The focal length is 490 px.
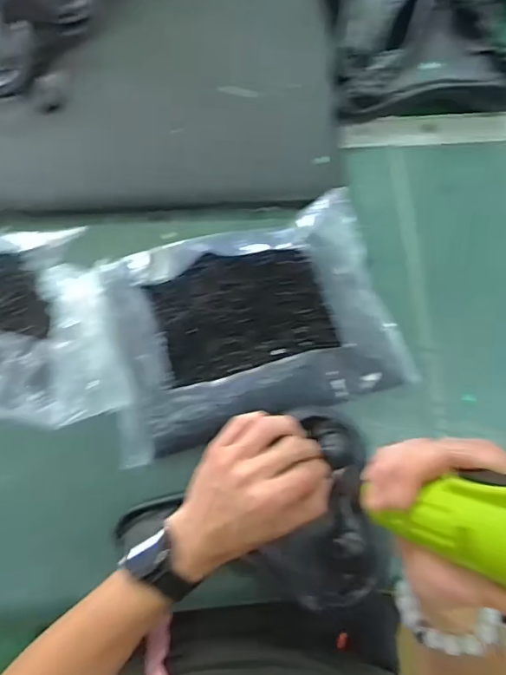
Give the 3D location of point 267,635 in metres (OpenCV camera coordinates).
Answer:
(0.017, 0.344, 0.570)

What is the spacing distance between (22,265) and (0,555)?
0.320 m

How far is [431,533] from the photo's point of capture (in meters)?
0.249

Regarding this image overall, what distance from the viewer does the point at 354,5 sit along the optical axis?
2.030ft

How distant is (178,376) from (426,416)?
26.6cm

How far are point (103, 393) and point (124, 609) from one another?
0.209 m

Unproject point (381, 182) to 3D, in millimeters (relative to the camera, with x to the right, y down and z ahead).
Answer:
(155, -186, 595)

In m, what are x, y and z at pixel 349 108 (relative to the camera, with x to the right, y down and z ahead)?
(0.116, -0.276, 0.595)

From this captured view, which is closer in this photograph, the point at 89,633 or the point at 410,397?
the point at 89,633

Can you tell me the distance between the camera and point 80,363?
510mm

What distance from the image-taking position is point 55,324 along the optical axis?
51.3 cm

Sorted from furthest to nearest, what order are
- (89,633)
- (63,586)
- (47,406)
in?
(63,586), (47,406), (89,633)

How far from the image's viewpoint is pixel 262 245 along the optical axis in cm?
53.0

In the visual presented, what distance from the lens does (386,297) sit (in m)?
0.594

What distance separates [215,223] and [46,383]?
0.847 feet

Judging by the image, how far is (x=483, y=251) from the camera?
61.9 cm

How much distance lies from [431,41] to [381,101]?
0.334 ft

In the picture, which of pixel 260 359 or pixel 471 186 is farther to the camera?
pixel 471 186

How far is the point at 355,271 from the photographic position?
0.550 m

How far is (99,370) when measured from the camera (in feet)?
1.683

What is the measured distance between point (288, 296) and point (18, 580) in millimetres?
428

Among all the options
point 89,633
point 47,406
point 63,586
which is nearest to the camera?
point 89,633
